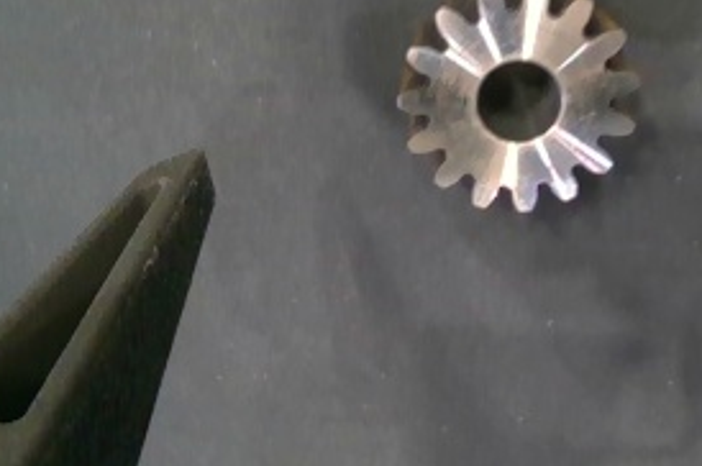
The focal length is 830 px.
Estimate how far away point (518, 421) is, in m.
0.210
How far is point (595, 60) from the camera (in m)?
0.148
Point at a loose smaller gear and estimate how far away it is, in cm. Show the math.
Location: (513, 96)
Opposite edges: (406, 88), (613, 100)
Size in pixels = sqrt((613 - 406)^2 + (100 - 88)^2) = 207 px
Actual size: about 3.8 cm
Depth = focal length * actual size / size in pixels = 830 * 3.8 / 207 = 15.2 cm
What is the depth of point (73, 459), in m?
0.079
